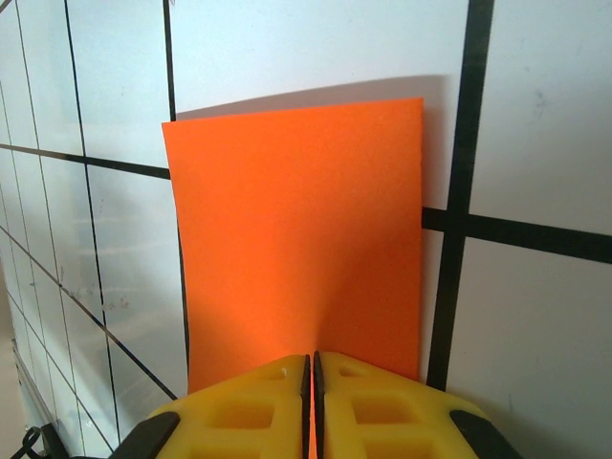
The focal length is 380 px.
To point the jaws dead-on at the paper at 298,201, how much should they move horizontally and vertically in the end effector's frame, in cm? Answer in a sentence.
Move 0 cm left and 4 cm up to align with the paper at 298,201.
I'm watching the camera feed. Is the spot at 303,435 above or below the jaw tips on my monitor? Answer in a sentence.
The spot at 303,435 appears below the jaw tips in the camera image.
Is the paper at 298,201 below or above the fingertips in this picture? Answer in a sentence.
In the picture, the paper at 298,201 is above the fingertips.
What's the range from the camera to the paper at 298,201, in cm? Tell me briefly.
Close to 9 cm.
